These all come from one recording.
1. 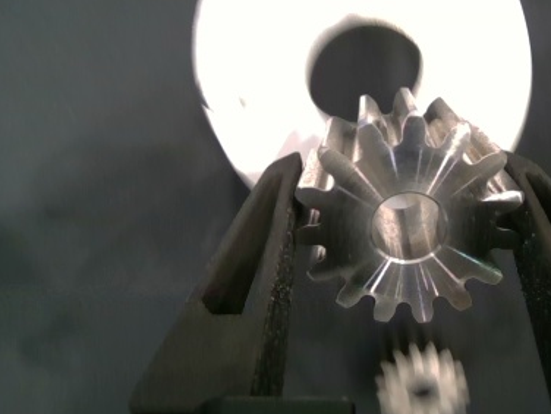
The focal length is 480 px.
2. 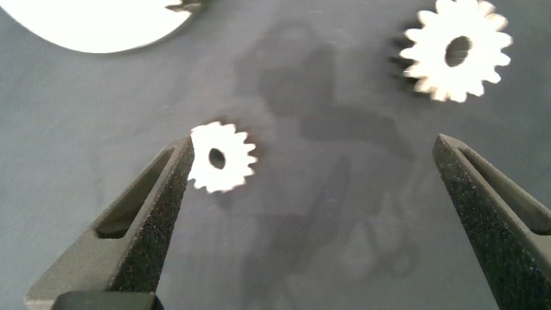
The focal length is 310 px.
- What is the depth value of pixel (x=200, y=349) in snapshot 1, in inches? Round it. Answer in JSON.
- {"estimate_in": 3}
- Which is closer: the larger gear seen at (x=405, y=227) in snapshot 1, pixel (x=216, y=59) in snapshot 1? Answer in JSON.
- {"estimate": "larger gear seen at (x=405, y=227) in snapshot 1"}
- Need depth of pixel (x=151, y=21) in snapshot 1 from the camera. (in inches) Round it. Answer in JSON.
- {"estimate_in": 8}
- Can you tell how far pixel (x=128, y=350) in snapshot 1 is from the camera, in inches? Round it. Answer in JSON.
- {"estimate_in": 10}
